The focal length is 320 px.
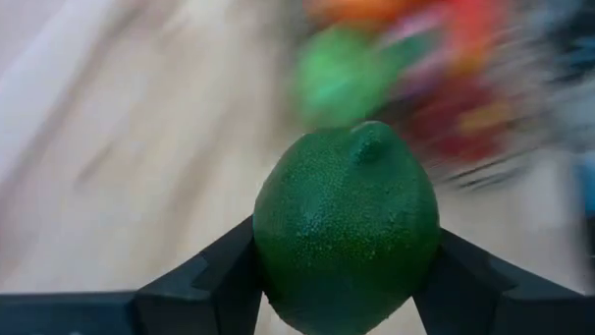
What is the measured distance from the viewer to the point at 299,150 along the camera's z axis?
3.24 inches

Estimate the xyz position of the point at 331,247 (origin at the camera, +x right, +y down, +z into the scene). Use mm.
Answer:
(8, 18, 71)

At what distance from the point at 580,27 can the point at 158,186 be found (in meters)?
0.585

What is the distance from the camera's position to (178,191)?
9.23 inches

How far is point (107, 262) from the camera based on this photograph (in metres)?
0.207

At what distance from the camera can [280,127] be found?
27.4 cm

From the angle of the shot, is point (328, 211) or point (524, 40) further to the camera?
point (524, 40)

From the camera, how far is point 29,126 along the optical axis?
0.228m

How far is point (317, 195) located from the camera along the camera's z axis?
7.3cm

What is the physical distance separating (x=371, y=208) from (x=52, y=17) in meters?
0.320

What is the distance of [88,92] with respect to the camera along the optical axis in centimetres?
24.7

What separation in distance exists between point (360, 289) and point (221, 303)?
1.24 inches

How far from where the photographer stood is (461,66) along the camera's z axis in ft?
0.834

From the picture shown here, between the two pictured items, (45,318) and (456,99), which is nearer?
(45,318)

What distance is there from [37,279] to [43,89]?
13.7 cm

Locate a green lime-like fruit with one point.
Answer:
[347,231]

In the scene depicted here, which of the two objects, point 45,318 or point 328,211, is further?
point 328,211

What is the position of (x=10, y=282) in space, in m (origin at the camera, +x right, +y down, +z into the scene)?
(-0.172, 0.069, 0.192)
